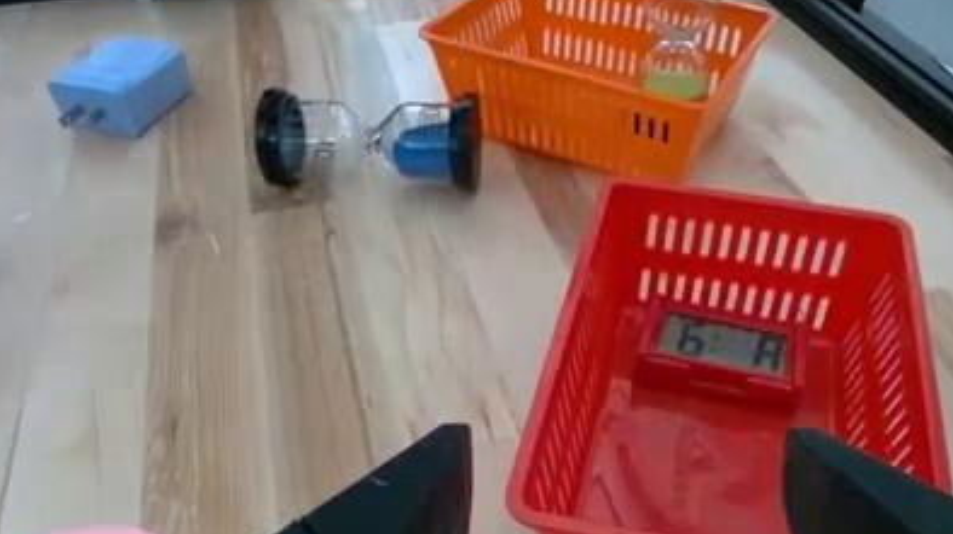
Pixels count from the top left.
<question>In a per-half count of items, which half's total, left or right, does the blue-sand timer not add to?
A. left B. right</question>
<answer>B</answer>
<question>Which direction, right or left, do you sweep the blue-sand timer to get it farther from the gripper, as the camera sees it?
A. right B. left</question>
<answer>B</answer>
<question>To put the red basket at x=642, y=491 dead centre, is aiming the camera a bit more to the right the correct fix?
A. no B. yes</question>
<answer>B</answer>
